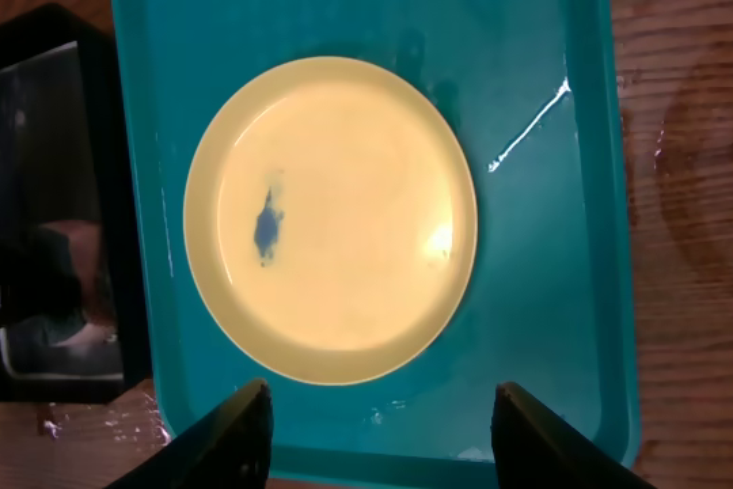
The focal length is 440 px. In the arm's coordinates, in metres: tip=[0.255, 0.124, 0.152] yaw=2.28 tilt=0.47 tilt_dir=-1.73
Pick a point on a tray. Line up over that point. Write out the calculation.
Tray: pixel (506, 60)
Going straight down, the gripper lands at: (469, 288)
Offset right in the picture ≈ 0.017 m
Offset up in the picture ≈ 0.120 m
Picture right, in the arm's axes = (cos(yaw), sin(yaw)) = (cos(2.28), sin(2.28)) = (-0.651, 0.759)
Picture up, in the arm's axes = (-sin(yaw), cos(yaw)) = (-0.759, -0.651)
Move = offset right × picture right + offset up × picture up = 0.017 × (-0.651, 0.759) + 0.120 × (-0.759, -0.651) = (-0.102, -0.065) m
New position = tip + move = (0.255, 0.124) + (-0.102, -0.065) = (0.153, 0.059) m
Distance to move = √((-0.102)² + (-0.065)²) = 0.121 m
Lined up to begin with (within 0.02 m)? 0.121 ≥ 0.02, so no
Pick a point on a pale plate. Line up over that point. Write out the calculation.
Pale plate: pixel (331, 211)
Going straight down, the gripper lands at: (469, 288)
Offset right in the picture ≈ -0.084 m
Offset up in the picture ≈ 0.040 m
Picture right, in the arm's axes = (cos(yaw), sin(yaw)) = (cos(2.28), sin(2.28)) = (-0.651, 0.759)
Picture up, in the arm's axes = (-sin(yaw), cos(yaw)) = (-0.759, -0.651)
Move = offset right × picture right + offset up × picture up = -0.084 × (-0.651, 0.759) + 0.040 × (-0.759, -0.651) = (0.024, -0.090) m
New position = tip + move = (0.255, 0.124) + (0.024, -0.090) = (0.279, 0.034) m
Distance to move = √(0.024² + (-0.090)²) = 0.093 m
Lined up to begin with (within 0.02 m)? 0.093 ≥ 0.02, so no
